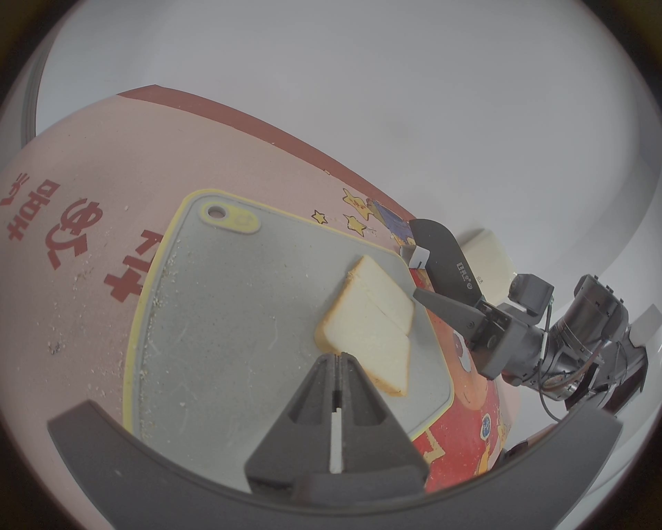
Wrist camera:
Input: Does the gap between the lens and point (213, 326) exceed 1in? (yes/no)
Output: Yes
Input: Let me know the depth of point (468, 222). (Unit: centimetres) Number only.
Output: 52.5
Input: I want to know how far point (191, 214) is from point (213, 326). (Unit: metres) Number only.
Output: 0.077
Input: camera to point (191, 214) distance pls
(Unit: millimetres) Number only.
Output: 99
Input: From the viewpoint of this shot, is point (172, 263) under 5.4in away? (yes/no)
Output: Yes
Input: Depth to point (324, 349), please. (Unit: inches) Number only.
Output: 4.0
